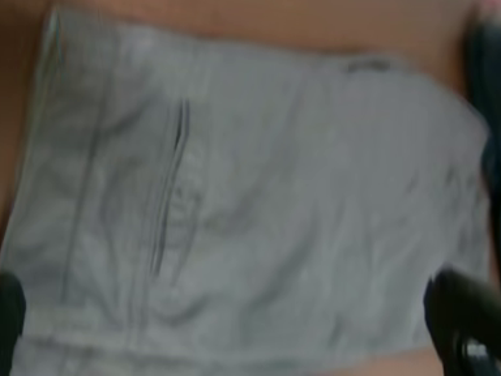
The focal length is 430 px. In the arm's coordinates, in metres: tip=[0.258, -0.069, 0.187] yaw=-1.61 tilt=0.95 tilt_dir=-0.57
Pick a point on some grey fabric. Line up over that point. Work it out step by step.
Grey fabric: at (251, 201)
Spot straight below the gripper: (34, 284)
Gap right in the picture ~ 0.159 m
Gap up in the picture ~ 0.066 m
Picture right, in the arm's axes = (cos(yaw), sin(yaw)) = (cos(-1.61), sin(-1.61)) = (-0.039, -0.999)
Picture up, in the arm's axes = (-sin(yaw), cos(yaw)) = (0.999, -0.039)
Move = gap right * picture right + gap up * picture up = 0.159 * (-0.039, -0.999) + 0.066 * (0.999, -0.039) = (0.060, -0.161) m
New position = tip + move = (0.258, -0.069) + (0.060, -0.161) = (0.318, -0.230) m
Length of the move = sqrt(0.060**2 + (-0.161)**2) = 0.172 m
Lined up to begin with (within 0.02 m)? 0.172 >= 0.02, so no
